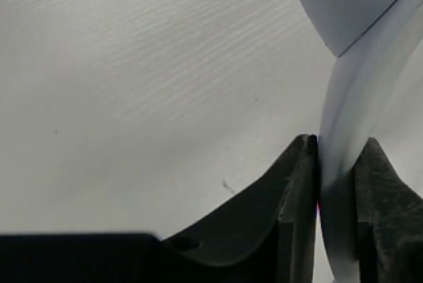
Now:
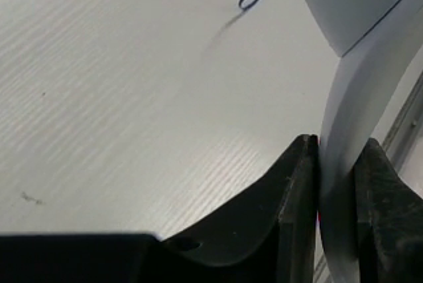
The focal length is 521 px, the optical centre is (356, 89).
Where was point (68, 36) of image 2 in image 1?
[286, 52]
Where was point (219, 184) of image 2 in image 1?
hidden
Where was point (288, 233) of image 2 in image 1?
on the gripper
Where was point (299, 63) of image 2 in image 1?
out of view
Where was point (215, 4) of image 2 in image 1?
hidden
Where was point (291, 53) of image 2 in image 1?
out of view
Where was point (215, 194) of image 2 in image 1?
hidden
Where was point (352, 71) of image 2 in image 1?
moved
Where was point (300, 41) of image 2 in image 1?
out of view
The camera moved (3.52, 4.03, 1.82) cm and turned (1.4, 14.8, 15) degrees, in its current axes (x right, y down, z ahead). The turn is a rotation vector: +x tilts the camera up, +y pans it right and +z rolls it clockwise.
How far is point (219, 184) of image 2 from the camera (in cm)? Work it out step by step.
Same point in image 1: hidden, so can't triangulate
Depth ≈ 36.8 cm
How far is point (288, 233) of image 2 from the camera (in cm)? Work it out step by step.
Same point in image 1: it moves with the camera, so can't triangulate
Depth ≈ 8.5 cm
